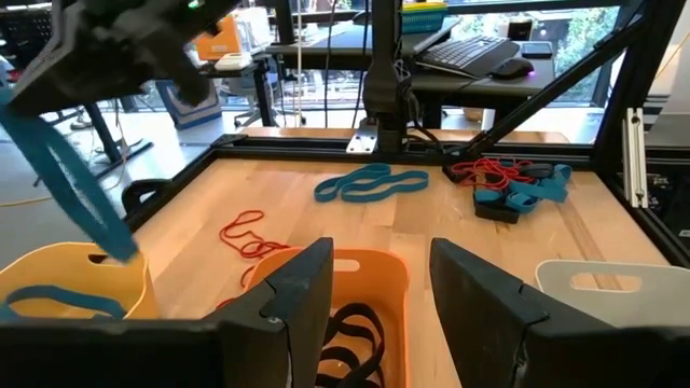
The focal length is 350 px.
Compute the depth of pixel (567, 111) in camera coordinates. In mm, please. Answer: Looks like 2997 millimetres.
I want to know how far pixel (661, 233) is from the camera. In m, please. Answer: 0.445 metres or so.
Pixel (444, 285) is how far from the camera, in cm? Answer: 9.4 centimetres from the camera.
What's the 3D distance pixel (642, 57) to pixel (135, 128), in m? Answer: The distance is about 3.830 metres.
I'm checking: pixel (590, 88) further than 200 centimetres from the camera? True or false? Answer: true
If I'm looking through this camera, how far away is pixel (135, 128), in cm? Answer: The depth is 336.6 centimetres.
